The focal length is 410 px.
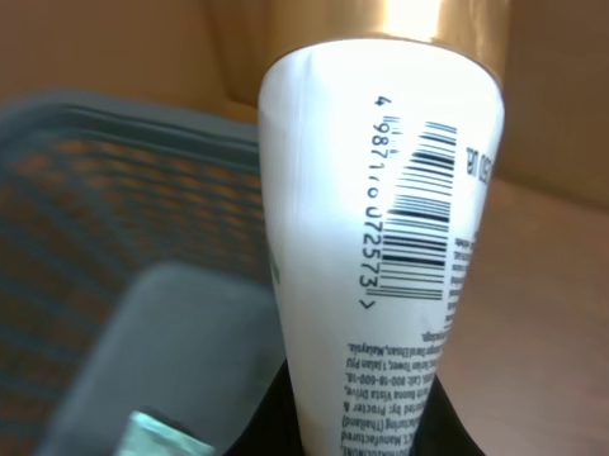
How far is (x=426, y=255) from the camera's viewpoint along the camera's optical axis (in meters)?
0.060

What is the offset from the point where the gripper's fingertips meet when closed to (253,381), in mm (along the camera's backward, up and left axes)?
(-372, -138, 65)

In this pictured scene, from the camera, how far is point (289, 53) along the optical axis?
6.5 centimetres

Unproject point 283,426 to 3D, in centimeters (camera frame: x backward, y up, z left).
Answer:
(-6.5, -3.1, 0.3)

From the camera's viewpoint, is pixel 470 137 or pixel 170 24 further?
pixel 170 24

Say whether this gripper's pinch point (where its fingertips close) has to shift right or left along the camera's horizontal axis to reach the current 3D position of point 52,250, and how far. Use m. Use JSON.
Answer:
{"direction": "left", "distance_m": 0.245}

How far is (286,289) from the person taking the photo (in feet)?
0.222

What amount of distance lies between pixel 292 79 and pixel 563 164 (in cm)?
60.3

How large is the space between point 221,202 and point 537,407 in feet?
1.350

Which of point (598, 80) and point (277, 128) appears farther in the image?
point (598, 80)

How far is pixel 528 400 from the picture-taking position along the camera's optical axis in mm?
445

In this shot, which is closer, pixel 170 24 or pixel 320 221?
pixel 320 221

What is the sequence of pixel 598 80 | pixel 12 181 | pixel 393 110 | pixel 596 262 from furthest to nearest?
pixel 596 262, pixel 598 80, pixel 12 181, pixel 393 110

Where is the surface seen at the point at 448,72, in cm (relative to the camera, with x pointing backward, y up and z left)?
(-5.9, 2.3, -2.1)

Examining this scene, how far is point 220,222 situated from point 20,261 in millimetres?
173

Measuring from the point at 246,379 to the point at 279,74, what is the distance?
0.452 meters

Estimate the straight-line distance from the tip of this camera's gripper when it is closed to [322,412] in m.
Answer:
0.031

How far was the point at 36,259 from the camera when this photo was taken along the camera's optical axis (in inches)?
15.68

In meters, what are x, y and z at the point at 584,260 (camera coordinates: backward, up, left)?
(-0.522, -0.044, -0.380)

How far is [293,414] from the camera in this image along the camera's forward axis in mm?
73

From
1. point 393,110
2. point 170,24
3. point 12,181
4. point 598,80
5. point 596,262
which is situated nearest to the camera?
point 393,110

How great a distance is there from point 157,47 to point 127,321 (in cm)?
36.9

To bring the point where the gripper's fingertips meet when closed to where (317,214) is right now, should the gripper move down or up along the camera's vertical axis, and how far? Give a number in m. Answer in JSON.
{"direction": "up", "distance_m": 0.036}

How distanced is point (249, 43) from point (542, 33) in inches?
16.49

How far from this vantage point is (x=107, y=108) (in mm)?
330

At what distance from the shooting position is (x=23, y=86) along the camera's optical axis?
1.445 ft

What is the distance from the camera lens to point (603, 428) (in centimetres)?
42.0
